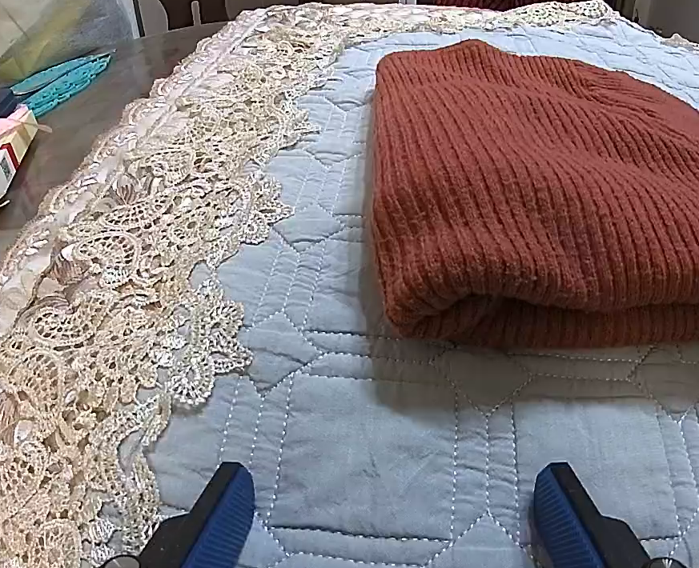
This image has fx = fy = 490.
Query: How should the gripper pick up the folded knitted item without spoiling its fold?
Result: Grip all the folded layers together gently and lift slowly so the knit doesn't stretch or unfold.
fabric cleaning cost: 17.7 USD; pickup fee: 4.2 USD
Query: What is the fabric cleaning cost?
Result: 17.7 USD
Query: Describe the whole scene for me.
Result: A folded, ribbed knit garment in rust red lies on a pale blue quilted cloth with a wide cream lace border. The cloth covers part of a dark table, with a few other items at the left edge. Two blue and black gripper fingers reach in from the bottom of the view.
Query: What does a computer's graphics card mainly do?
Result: It processes and produces the images shown on the screen.
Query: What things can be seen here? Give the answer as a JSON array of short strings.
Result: ["folded rust-red knit garment", "pale blue quilted cloth", "cream lace border", "dark table surface", "teal object", "small box-like object", "blue and black gripper fingers"]
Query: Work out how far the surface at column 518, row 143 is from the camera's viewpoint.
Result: Roughly 15 centimetres from the viewpoint.
